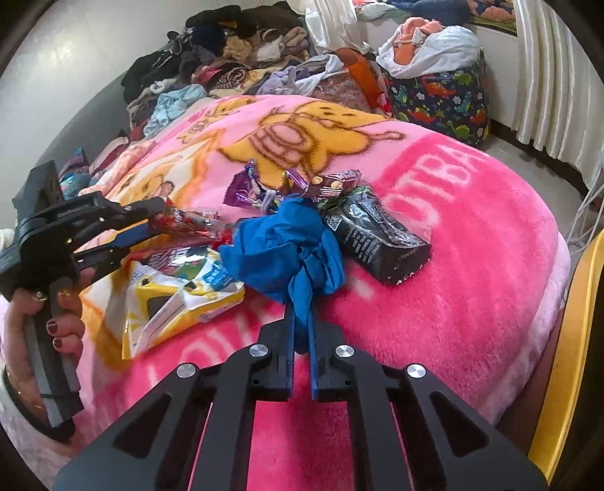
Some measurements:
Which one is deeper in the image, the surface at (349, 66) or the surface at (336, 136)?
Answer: the surface at (349, 66)
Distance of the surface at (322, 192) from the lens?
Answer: 13.7 centimetres
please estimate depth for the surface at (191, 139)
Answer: 42.6 centimetres
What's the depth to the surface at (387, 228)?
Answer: 12.8 centimetres
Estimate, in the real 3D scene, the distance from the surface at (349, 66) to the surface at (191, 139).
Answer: 115.1 centimetres
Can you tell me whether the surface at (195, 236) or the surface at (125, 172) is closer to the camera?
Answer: the surface at (195, 236)
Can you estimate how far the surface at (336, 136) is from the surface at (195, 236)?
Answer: 17.1 centimetres
